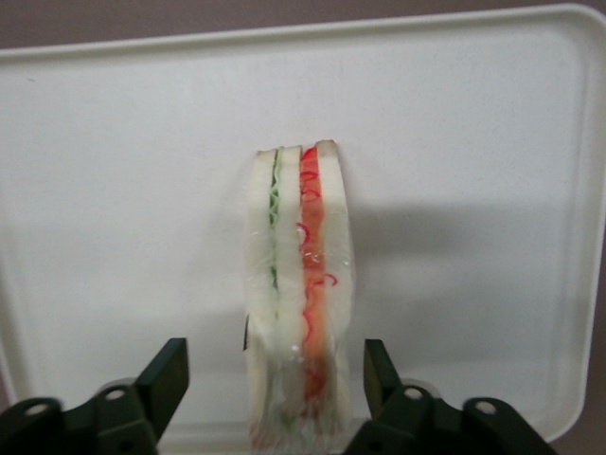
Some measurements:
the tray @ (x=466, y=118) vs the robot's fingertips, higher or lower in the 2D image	higher
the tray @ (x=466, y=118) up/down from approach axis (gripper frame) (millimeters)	108 up
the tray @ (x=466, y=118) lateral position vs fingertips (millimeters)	104 right
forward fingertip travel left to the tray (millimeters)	63
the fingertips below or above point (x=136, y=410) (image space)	above
